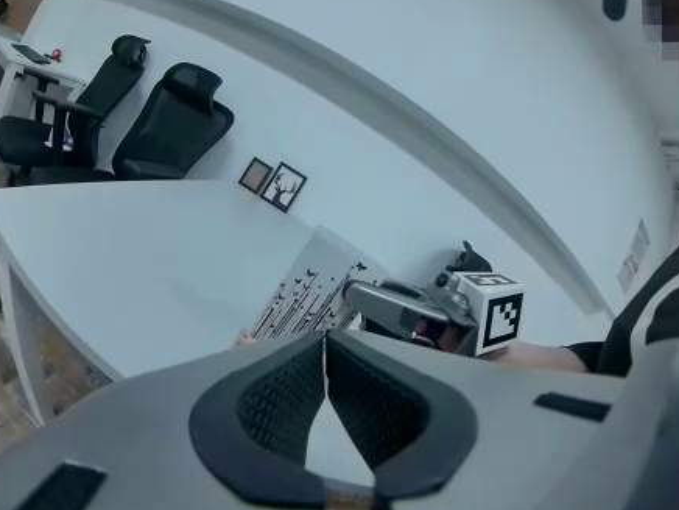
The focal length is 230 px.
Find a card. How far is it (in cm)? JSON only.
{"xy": [295, 289], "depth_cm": 22.9}
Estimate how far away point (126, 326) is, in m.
0.19
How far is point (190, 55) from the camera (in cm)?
99.1
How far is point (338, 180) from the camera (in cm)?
108.6
